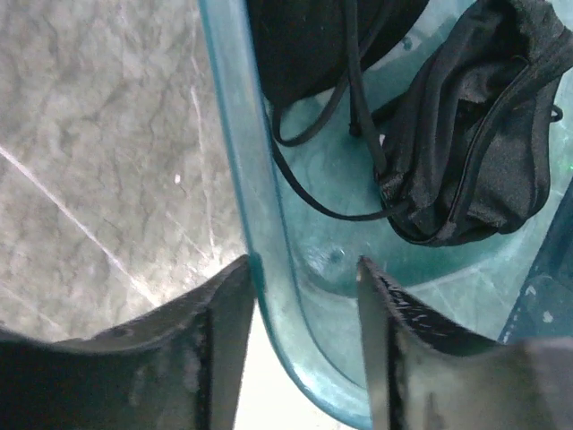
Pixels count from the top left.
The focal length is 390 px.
Of the teal tub seen at 231,135 and the black bra seen at 471,135, the more remote from the camera is the black bra.
Of the spot at 268,265 and the spot at 391,49, the one farther from the camera is the spot at 391,49.
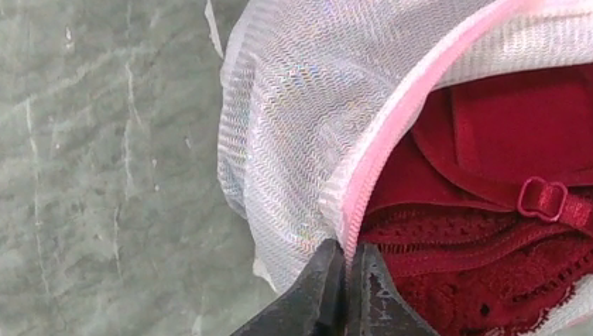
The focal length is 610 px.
Of the spot at 427,79 and the spot at 544,322, the more remote from the camera is the spot at 544,322.
Of the spot at 295,335 and the spot at 451,188, the one farther from the camera is the spot at 451,188.
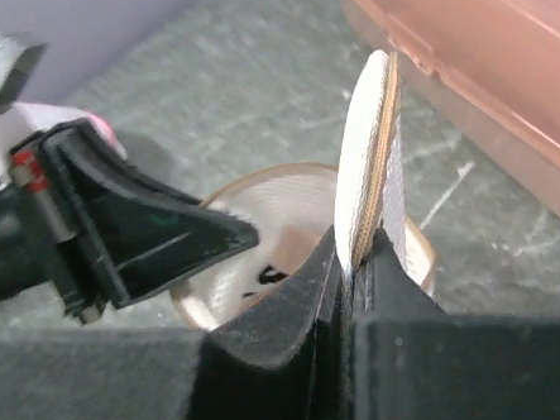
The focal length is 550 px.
Of the spot at 487,154 and the lid seen at 368,154, the more remote from the camera is the spot at 487,154.
Of the spot at 135,204 and the spot at 233,161, the one farther from the camera is the spot at 233,161.
